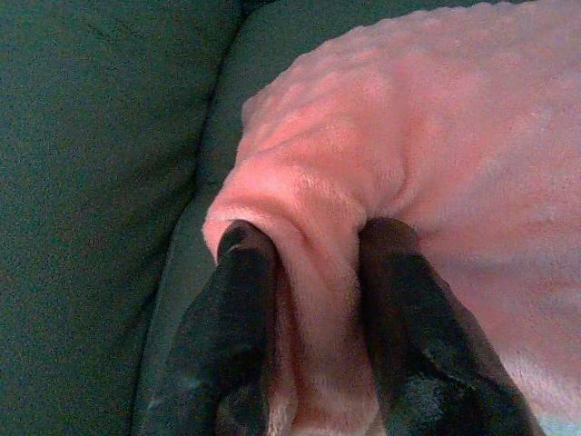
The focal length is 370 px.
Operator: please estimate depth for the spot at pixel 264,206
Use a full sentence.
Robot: From the viewpoint of this photo, the spot at pixel 264,206 is 8.6 centimetres away.
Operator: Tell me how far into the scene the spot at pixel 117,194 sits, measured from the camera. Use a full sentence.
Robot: The spot at pixel 117,194 is at a depth of 20.4 centimetres.
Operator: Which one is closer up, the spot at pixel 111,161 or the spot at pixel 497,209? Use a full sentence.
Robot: Between the spot at pixel 497,209 and the spot at pixel 111,161, the nearer to the camera turns out to be the spot at pixel 497,209.
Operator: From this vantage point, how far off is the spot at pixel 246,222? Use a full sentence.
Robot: From where the picture was taken, the spot at pixel 246,222 is about 8.4 centimetres away.
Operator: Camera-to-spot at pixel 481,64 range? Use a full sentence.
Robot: The spot at pixel 481,64 appears at a camera distance of 11.2 centimetres.
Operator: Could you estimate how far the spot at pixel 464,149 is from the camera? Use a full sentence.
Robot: The distance from the camera to the spot at pixel 464,149 is 9.7 centimetres.
